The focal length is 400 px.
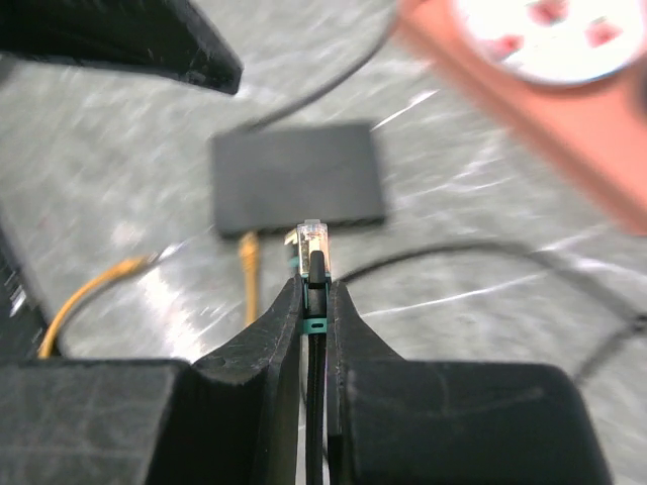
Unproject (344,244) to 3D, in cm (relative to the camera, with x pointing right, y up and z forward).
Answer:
(1.2, -0.3, 37.3)

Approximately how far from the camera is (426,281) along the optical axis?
1.194 feet

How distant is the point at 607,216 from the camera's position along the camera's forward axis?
38.7 centimetres

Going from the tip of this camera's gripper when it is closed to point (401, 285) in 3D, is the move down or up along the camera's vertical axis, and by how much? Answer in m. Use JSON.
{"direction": "down", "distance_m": 0.022}

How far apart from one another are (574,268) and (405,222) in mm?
164

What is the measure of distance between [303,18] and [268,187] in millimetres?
227

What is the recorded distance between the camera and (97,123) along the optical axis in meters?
0.407

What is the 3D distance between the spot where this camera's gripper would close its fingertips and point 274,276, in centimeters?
21.9

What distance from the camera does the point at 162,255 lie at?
0.366 m

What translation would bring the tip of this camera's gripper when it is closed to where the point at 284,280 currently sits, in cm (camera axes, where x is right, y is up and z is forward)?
(-3.7, -1.8, 21.2)

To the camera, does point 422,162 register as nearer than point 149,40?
No

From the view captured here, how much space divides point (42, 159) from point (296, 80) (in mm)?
269

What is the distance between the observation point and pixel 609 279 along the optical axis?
368mm

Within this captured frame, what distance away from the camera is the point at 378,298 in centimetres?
35.8

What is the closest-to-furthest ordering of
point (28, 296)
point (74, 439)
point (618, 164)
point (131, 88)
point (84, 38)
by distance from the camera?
point (74, 439), point (84, 38), point (28, 296), point (618, 164), point (131, 88)

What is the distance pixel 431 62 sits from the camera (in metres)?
0.434

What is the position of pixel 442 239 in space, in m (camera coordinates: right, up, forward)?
(0.105, 0.000, 0.376)

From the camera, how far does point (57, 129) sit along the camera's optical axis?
1.325 ft

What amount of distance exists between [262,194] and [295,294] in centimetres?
24.8

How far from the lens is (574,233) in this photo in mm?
381

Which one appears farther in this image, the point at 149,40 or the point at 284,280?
the point at 284,280

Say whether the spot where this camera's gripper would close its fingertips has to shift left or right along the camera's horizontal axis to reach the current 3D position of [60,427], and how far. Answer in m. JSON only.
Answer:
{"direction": "left", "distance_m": 0.016}

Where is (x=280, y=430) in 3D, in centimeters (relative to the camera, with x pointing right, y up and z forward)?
(-0.8, -3.1, 6.4)

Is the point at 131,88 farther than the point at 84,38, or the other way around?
the point at 131,88

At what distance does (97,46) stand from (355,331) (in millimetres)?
125

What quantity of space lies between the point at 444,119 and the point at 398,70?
0.251 feet

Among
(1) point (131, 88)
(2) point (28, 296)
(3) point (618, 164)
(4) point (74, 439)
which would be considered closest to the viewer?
(4) point (74, 439)
